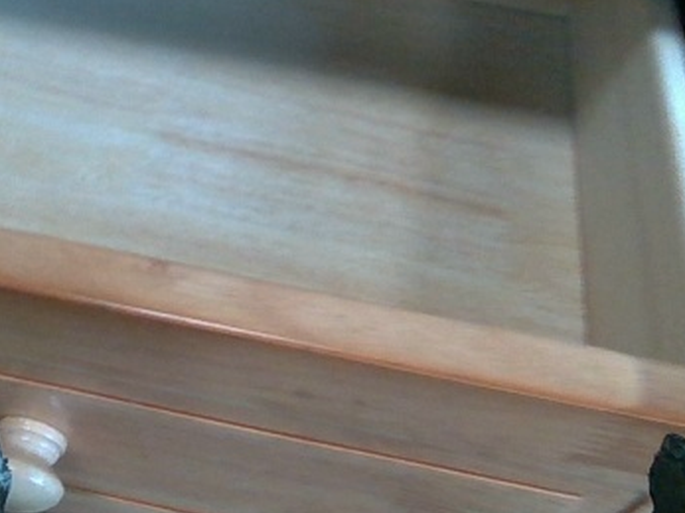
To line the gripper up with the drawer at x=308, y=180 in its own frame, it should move 15mm right and 54mm down.
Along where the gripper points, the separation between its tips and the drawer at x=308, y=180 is 217mm.
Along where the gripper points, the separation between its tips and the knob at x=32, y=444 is 73mm.
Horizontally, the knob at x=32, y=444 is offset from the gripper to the left.
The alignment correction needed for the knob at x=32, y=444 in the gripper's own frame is 63mm left and 65mm down.
